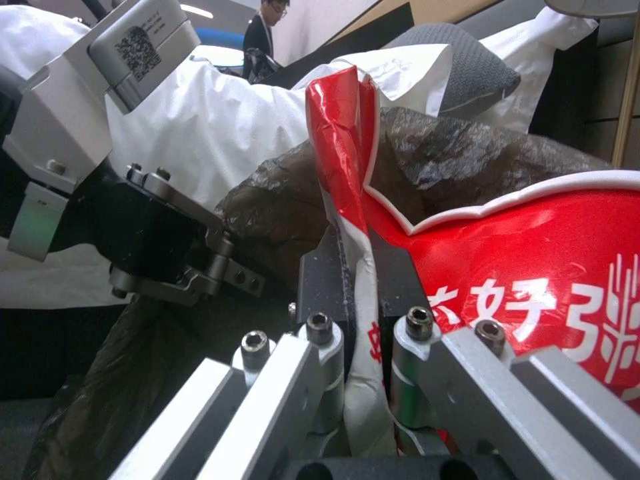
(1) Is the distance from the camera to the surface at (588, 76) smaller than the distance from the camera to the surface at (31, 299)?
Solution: no
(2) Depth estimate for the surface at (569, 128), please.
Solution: 67.5 cm
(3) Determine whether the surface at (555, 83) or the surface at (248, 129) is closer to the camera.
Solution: the surface at (248, 129)
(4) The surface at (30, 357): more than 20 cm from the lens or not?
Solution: yes
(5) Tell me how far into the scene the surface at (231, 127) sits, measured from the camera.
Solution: 36.2 cm
